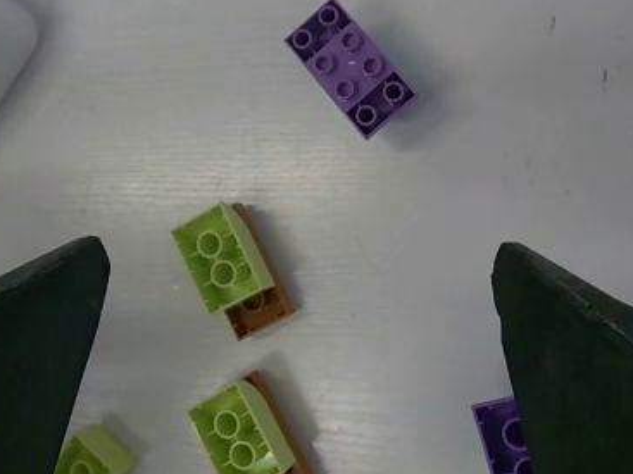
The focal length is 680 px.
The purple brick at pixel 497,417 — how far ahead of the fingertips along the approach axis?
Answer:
Close to 2.1 centimeters.
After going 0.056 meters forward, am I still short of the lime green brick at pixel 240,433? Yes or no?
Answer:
no
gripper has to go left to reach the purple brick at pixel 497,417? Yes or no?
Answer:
no
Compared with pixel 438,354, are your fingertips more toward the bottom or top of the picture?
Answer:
The fingertips are closer to the top edge than pixel 438,354.
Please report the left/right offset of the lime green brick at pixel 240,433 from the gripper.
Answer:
3.3 centimeters to the left, roughly.
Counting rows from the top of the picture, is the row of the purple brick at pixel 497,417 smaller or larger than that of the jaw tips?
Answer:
The row number is larger for the purple brick at pixel 497,417.
